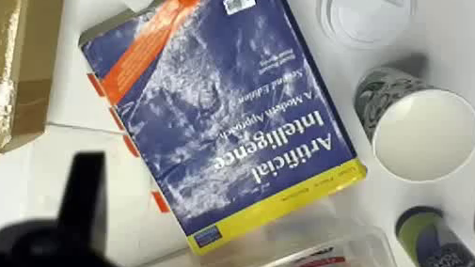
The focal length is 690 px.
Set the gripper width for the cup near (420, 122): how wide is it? About 10.8 cm
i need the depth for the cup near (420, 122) About 61.0 cm
